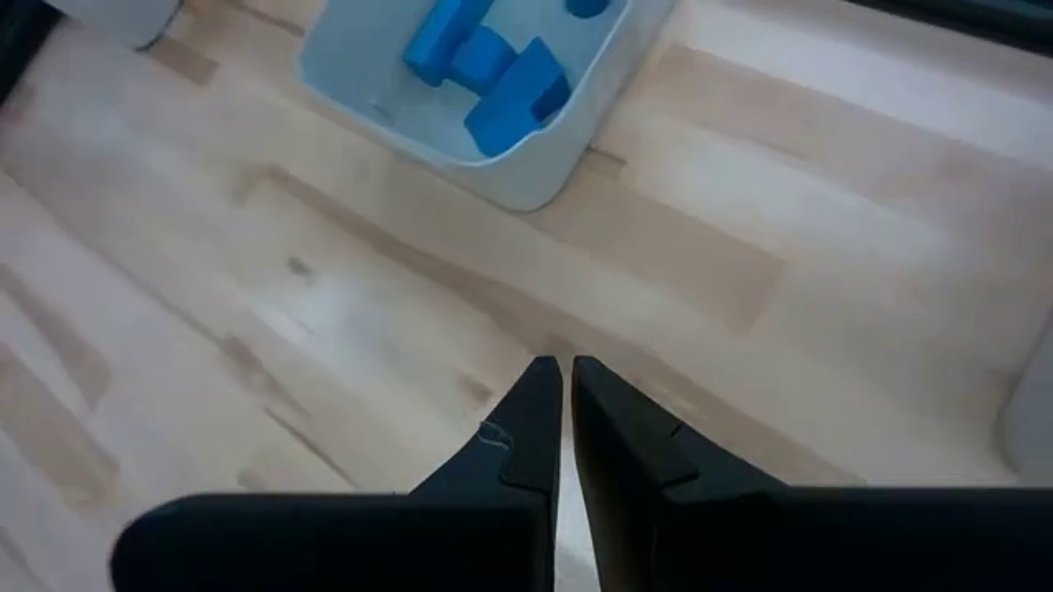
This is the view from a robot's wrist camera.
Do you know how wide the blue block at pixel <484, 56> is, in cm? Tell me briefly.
The width of the blue block at pixel <484, 56> is 3.0 centimeters.
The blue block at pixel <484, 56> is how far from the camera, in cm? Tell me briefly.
Measured from the camera, the blue block at pixel <484, 56> is 31.0 centimeters away.
